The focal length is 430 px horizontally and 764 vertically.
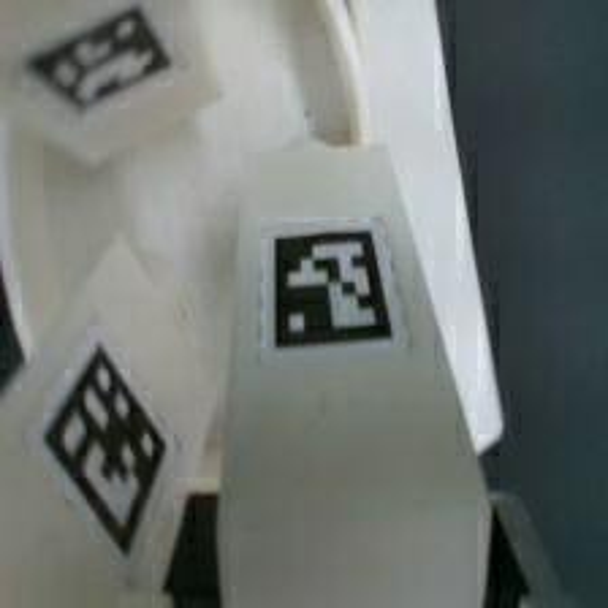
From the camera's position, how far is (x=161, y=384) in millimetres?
106

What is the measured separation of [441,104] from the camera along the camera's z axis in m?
0.12

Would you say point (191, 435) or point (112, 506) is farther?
point (191, 435)

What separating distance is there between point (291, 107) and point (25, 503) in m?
0.09

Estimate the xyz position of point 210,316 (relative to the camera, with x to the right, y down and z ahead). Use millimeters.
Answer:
(-32, 3, 141)

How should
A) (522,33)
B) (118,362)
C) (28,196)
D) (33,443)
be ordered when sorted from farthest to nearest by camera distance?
1. (522,33)
2. (28,196)
3. (118,362)
4. (33,443)

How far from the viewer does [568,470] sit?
171 mm

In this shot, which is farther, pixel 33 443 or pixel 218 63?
pixel 218 63

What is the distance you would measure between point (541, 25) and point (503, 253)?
4.5 centimetres

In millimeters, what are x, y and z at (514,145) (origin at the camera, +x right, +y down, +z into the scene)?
(73, -31, 152)

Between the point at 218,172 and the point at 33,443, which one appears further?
the point at 218,172

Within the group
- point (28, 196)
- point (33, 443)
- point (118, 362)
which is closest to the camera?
point (33, 443)

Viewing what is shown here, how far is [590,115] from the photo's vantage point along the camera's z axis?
0.503ft

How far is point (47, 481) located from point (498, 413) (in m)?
0.15

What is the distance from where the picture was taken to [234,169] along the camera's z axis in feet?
0.45

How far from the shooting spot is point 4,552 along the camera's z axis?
65mm

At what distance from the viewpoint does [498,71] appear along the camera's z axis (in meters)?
0.15

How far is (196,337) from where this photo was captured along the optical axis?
14.2 cm

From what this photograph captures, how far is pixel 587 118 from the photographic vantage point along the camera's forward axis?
0.15 metres

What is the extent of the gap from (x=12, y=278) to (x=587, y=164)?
0.19m

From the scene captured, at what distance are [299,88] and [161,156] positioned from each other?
4.5 centimetres

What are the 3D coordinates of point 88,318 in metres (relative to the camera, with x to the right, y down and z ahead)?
(-0.049, 0.002, 0.096)

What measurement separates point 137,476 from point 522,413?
14.1cm
